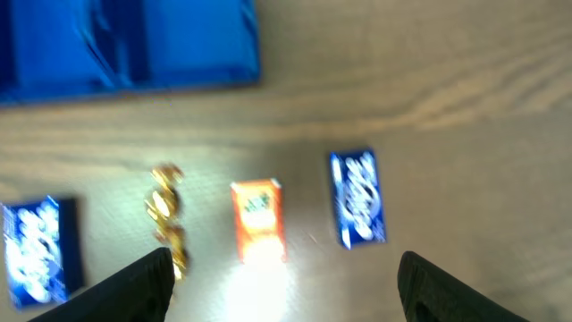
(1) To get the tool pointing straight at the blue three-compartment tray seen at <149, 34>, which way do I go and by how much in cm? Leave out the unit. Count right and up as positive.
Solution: (-12.3, 6.2)
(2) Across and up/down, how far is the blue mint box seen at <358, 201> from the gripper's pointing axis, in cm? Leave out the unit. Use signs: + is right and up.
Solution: (5.5, -5.9)
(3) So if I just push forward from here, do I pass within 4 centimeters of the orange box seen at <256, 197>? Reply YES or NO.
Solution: NO
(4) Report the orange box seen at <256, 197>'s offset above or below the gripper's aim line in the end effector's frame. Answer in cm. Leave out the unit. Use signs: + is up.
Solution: -5.6
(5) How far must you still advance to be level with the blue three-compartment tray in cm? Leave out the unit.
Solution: 18.9
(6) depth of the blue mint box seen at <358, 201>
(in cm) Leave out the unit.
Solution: 23.4
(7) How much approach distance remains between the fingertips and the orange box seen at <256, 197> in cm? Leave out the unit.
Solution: 12.5
